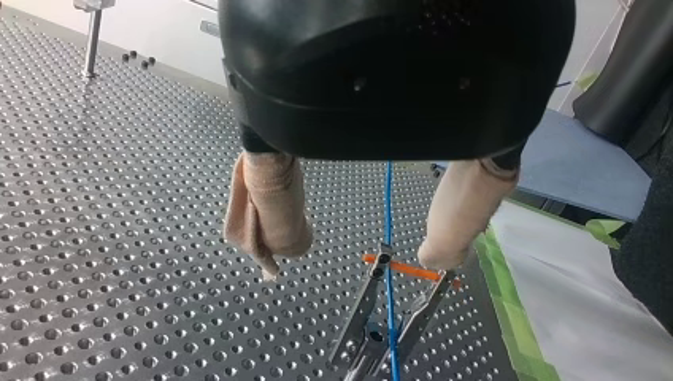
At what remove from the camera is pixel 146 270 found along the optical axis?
0.371 meters

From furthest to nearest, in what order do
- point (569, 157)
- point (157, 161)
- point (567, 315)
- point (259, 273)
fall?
point (569, 157) > point (567, 315) > point (157, 161) > point (259, 273)

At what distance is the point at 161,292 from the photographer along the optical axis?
0.357 metres

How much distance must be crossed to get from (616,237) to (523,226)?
0.817 feet

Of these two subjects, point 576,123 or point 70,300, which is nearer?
point 70,300

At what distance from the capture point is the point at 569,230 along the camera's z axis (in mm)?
835

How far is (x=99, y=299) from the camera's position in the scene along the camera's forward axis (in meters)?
0.331

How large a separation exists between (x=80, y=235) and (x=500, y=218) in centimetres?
59.3

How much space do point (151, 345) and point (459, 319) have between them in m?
0.289

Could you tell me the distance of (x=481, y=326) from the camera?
47.7 cm

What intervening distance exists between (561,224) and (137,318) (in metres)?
0.737

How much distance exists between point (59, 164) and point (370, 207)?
343 mm

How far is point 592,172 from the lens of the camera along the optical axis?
102.7cm

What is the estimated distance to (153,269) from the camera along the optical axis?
374 millimetres

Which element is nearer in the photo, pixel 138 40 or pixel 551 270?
pixel 551 270

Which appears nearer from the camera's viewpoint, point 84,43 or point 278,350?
point 278,350

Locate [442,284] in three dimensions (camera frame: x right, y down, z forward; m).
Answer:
(0.039, 0.031, 0.190)

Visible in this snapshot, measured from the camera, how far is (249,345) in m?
0.349

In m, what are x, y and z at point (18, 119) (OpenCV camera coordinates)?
(-0.326, -0.086, 0.487)

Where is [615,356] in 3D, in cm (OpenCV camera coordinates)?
(30.3, 16.7, 53.6)

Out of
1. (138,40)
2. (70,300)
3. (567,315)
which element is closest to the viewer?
(70,300)

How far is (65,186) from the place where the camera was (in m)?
0.423

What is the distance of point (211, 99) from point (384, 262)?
62.0 centimetres
